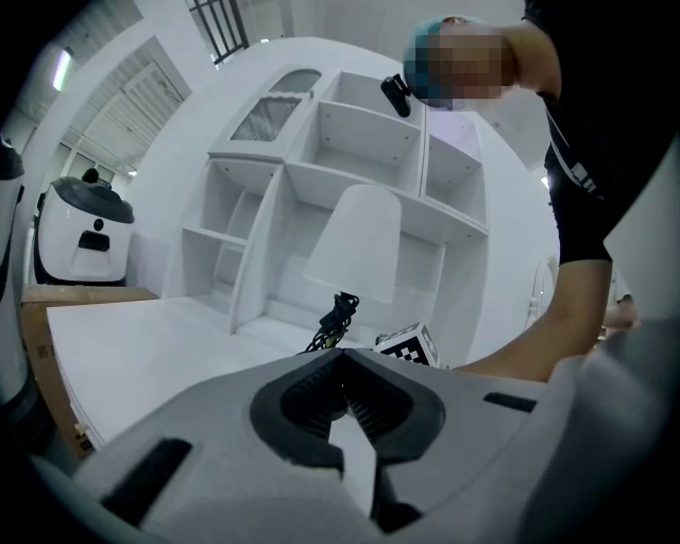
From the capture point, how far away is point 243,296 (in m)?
0.391

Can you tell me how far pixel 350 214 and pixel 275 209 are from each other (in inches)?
12.19

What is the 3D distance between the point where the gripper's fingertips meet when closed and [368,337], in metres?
0.539

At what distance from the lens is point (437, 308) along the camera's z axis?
61.0 centimetres

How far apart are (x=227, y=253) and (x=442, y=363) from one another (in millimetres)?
939

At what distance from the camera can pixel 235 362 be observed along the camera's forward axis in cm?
26.4

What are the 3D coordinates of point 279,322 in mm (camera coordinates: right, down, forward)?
(-221, 191, 546)

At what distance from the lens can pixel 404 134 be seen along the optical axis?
1.545ft

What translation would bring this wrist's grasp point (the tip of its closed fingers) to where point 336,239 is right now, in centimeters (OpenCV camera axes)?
(-1.5, -9.6, 10.9)

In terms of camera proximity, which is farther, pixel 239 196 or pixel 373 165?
pixel 373 165

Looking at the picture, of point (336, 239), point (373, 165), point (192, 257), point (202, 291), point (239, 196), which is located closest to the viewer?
point (336, 239)

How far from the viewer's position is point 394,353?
0.184m

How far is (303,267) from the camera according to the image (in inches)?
24.36

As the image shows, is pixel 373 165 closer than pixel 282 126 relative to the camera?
No

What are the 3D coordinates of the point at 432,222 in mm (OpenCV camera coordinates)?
(306, -158, 481)

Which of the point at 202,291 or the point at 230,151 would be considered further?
the point at 202,291

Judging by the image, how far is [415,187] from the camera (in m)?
0.408

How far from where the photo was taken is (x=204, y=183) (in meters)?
0.380

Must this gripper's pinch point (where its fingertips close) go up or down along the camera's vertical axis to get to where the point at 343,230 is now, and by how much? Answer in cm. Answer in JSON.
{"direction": "up", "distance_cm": 10.9}

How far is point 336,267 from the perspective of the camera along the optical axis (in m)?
0.209

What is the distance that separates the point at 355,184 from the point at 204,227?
0.514 m

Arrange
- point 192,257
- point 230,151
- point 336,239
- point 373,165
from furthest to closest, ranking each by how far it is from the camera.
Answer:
point 373,165 → point 192,257 → point 230,151 → point 336,239

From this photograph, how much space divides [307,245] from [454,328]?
2.074ft

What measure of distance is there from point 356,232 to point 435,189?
0.721 meters

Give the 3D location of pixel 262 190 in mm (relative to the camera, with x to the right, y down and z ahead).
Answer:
(-304, -310, 553)

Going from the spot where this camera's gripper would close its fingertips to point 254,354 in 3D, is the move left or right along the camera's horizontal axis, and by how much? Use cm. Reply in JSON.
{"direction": "left", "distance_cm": 20.7}

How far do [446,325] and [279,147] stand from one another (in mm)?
814
